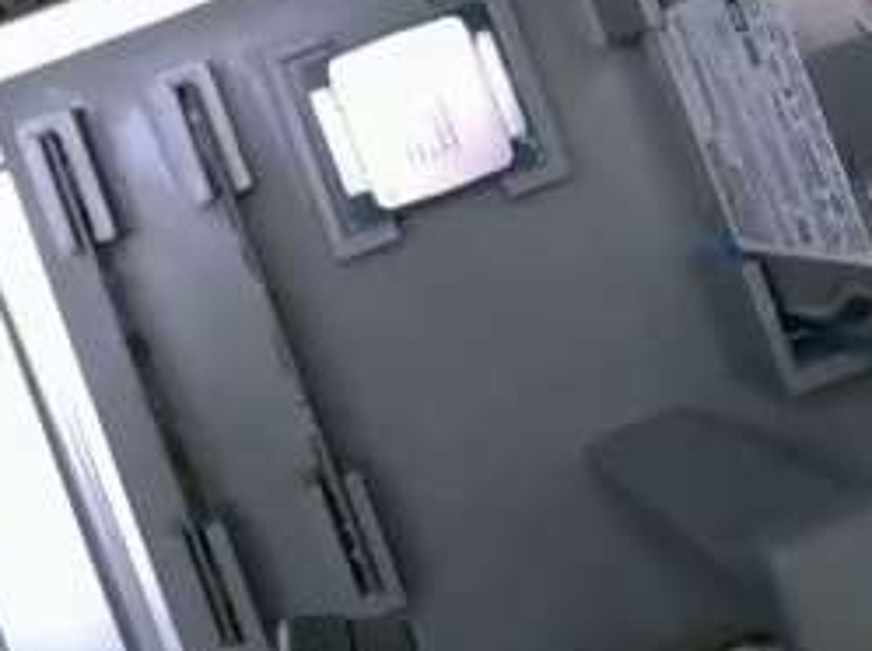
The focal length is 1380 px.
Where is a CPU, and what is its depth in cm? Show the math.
Position in the image: (411, 117)
Opposite edges: (328, 149), (511, 79)
Size in pixels = sqrt((511 - 328)^2 + (149 - 79)^2) = 196 px
Actual size ≈ 5.0 cm
Distance from the camera = focal length * actual size / size in pixels = 1380 * 5.0 / 196 = 35.2 cm
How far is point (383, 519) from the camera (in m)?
0.36
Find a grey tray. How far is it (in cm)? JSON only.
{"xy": [520, 400], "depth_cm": 36.1}
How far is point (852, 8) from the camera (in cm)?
24.1
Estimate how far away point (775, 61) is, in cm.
27.8
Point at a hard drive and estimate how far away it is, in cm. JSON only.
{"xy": [852, 138], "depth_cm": 25.8}
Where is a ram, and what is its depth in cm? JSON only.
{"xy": [292, 341], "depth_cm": 36.1}
